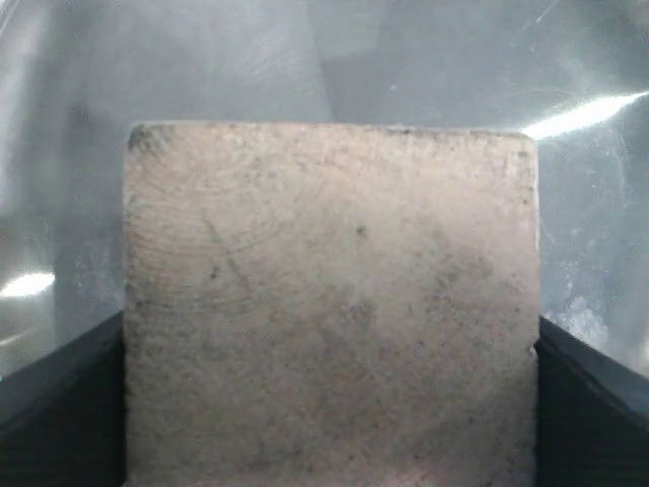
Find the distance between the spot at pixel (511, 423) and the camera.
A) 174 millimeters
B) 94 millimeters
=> B)
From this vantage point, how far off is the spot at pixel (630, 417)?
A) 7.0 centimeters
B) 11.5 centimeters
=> A)
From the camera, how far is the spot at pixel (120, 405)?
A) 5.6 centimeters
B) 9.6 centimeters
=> B)
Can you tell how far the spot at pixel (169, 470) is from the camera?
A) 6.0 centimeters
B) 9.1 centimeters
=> B)
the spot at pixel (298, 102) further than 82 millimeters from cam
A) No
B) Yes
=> B)
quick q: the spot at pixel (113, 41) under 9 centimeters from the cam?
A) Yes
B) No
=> B)
